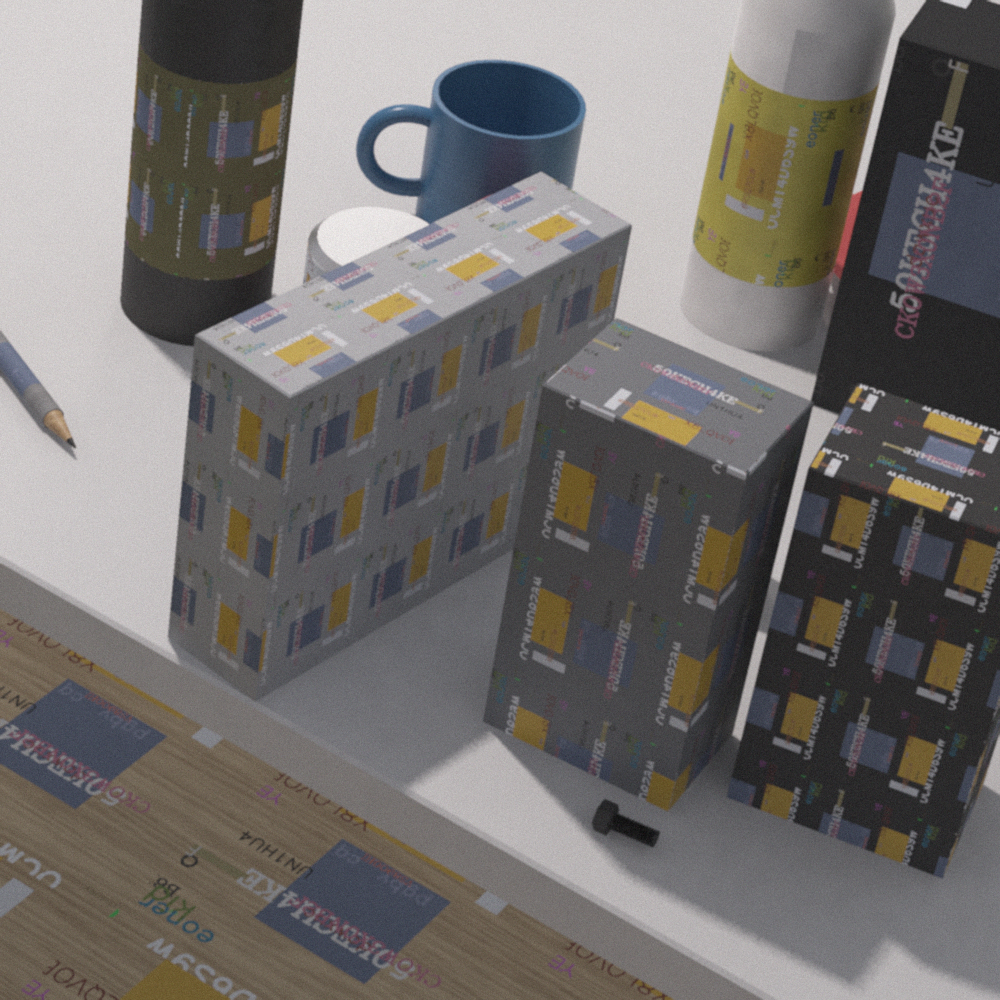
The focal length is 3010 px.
How long would a straight line from pixel 358,25 to the mug at 477,153 be?
[A] 0.44 meters
[B] 0.26 meters

B

From where this photo was taken, how far away is the mug at 477,153?
[A] 7.46 meters
[B] 4.43 meters
[C] 1.56 meters
[D] 2.62 meters

C

Find the depth of the box at 643,559.
[A] 0.26 meters
[B] 0.56 meters
[C] 1.21 meters
[D] 2.60 meters

C

Is pixel 253,854 located more distant from the camera compared to the bolt at 622,824?
[A] No
[B] Yes

B

In three-dimensional space, how far apart are the box at 643,559 and pixel 253,854?
[A] 0.86 meters
[B] 1.32 meters
[C] 0.56 meters
[D] 0.37 meters

B

Where along the depth axis is pixel 162,711, counting from the camera?
[A] 0.65 meters
[B] 2.59 meters
[C] 1.30 meters

B

Need to know how much deeper pixel 358,25 is than pixel 191,596.
[A] 0.49 meters
[B] 0.88 meters
[C] 1.58 meters

A

